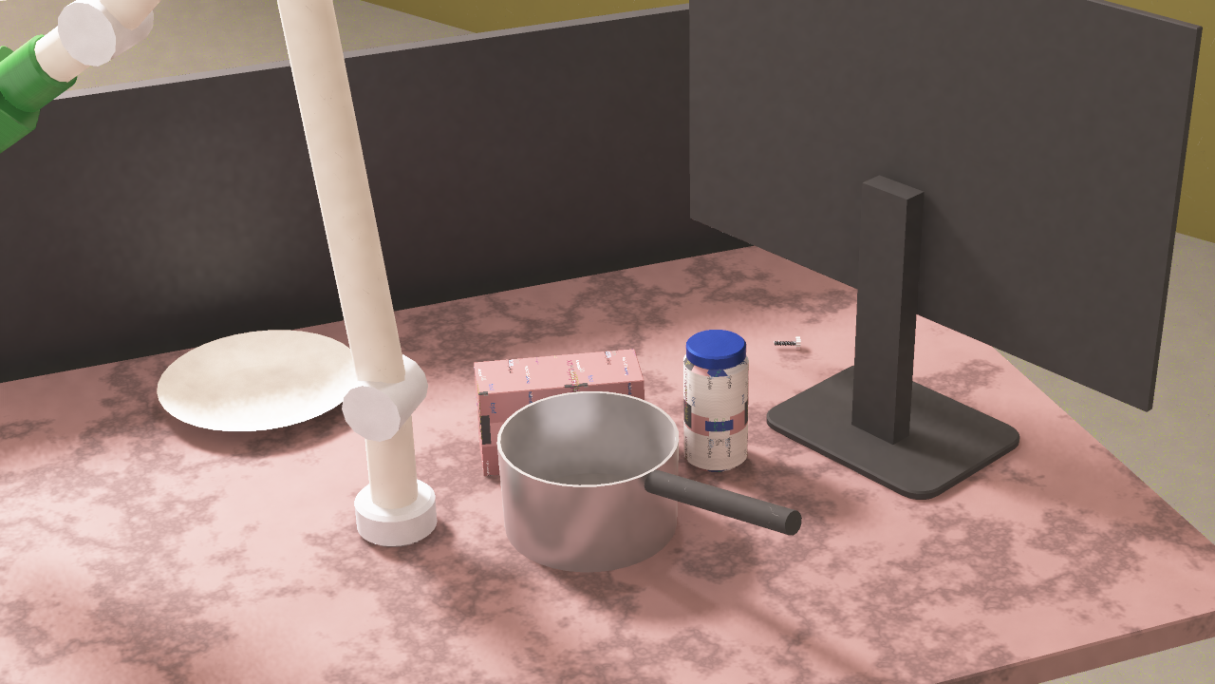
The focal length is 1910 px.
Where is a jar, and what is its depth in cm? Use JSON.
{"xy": [716, 400], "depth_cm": 185.8}
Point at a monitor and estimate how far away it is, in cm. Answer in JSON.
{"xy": [949, 196], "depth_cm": 178.8}
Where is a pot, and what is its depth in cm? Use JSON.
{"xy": [601, 455], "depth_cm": 189.1}
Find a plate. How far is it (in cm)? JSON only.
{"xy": [257, 380], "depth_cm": 208.0}
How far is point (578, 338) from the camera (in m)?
2.154
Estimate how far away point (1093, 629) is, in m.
1.670
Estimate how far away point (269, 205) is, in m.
2.144
